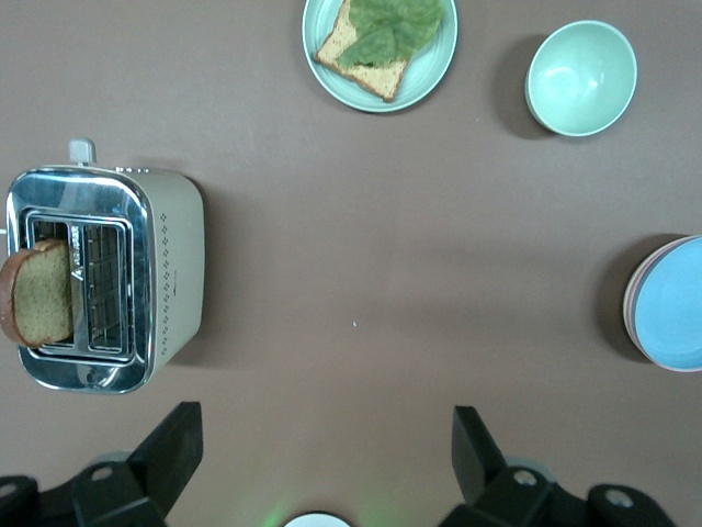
Q: whether the spot at pixel 484,504 is farther from the viewer than the spot at pixel 502,59
A: no
Q: Kindly provide the distance between the spot at pixel 383,157 and the spot at pixel 387,371. (Unit: mm) Tell me briefly.
A: ~319 mm
Q: Please report the distance between the lens and the spot at pixel 312,250. (Unit: mm) Tell me briefly.
A: Roughly 619 mm.
